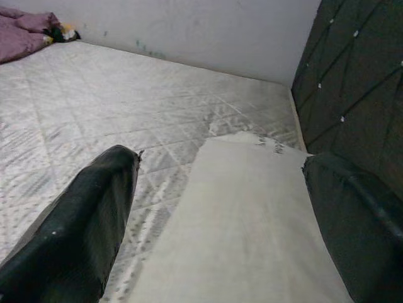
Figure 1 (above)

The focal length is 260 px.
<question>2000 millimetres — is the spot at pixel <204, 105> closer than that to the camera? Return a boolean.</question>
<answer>true</answer>
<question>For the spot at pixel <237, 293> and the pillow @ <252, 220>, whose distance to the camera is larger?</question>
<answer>the pillow @ <252, 220></answer>
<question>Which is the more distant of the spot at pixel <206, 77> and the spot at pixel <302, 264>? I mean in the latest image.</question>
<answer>the spot at pixel <206, 77></answer>
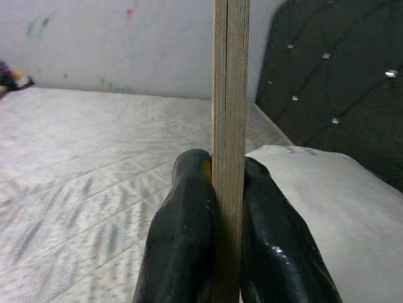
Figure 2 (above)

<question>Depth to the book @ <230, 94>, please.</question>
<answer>74 millimetres</answer>
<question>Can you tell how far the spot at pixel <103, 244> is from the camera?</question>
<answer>519 millimetres</answer>
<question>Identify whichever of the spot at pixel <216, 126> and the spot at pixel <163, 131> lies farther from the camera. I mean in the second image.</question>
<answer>the spot at pixel <163, 131></answer>
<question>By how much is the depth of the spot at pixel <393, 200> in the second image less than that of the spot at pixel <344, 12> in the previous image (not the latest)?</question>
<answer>283 millimetres</answer>
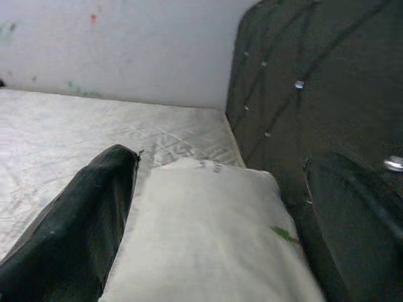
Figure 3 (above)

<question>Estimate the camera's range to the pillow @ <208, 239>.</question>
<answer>392 millimetres</answer>
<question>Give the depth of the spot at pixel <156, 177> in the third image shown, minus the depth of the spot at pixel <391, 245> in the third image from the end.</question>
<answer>597 millimetres</answer>
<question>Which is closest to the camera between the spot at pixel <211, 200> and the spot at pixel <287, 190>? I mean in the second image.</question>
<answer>the spot at pixel <211, 200></answer>
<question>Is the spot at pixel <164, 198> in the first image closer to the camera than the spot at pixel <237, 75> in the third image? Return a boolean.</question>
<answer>true</answer>
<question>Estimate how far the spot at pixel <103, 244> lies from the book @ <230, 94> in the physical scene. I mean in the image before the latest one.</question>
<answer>533 millimetres</answer>
